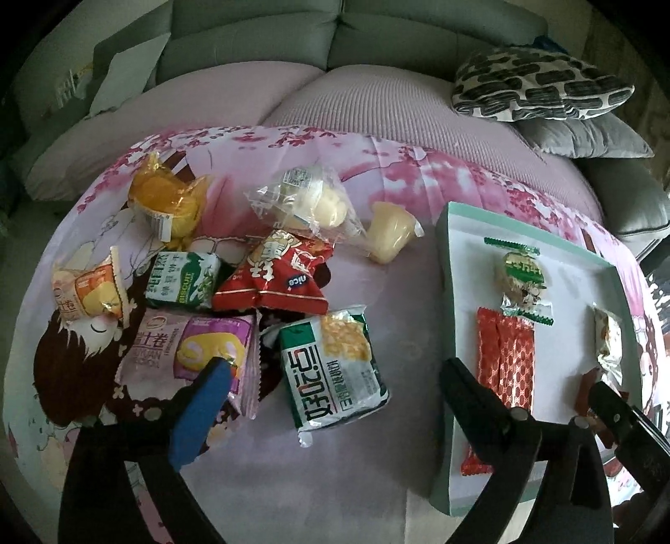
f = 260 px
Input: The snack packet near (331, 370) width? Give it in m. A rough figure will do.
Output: 0.05
